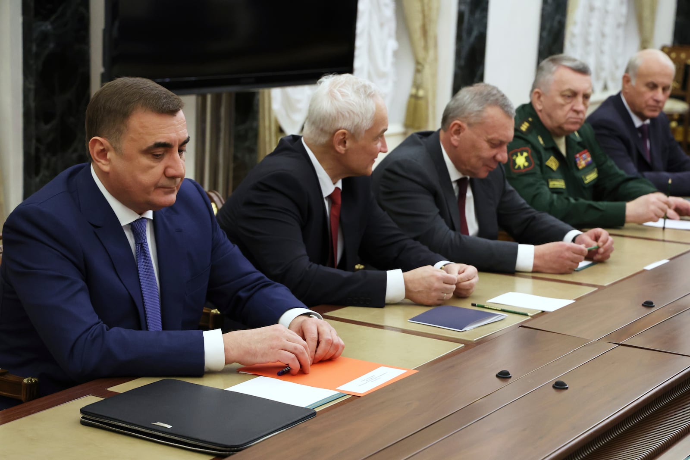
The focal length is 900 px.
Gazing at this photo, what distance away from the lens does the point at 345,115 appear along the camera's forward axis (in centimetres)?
299

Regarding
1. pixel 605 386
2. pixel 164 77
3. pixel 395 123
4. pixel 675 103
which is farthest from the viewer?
pixel 675 103

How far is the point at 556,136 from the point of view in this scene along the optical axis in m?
4.64

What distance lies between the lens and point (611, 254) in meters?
3.66

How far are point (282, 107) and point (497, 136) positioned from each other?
8.44ft

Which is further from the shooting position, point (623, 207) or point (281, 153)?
point (623, 207)

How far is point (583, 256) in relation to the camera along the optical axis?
10.8 feet

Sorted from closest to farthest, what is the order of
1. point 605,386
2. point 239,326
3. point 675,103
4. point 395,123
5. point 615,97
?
point 605,386 < point 239,326 < point 615,97 < point 395,123 < point 675,103

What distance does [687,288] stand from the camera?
304 cm

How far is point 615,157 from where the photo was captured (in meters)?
5.14

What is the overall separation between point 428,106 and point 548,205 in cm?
300

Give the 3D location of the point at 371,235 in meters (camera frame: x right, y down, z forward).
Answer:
(0.10, 0.02, 3.29)

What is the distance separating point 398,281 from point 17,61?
2.28 meters

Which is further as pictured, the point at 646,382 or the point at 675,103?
the point at 675,103

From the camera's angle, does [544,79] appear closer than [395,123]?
Yes

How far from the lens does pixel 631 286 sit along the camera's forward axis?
9.97 ft

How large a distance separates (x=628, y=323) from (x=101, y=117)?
155 cm

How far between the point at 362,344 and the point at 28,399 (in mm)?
825

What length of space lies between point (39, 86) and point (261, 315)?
226cm

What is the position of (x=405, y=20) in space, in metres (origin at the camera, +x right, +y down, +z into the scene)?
(0.48, -1.67, 7.17)

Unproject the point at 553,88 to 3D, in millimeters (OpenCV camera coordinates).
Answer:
(1050, -714, 4527)

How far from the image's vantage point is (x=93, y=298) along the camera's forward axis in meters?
2.12

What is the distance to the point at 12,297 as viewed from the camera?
6.98 feet
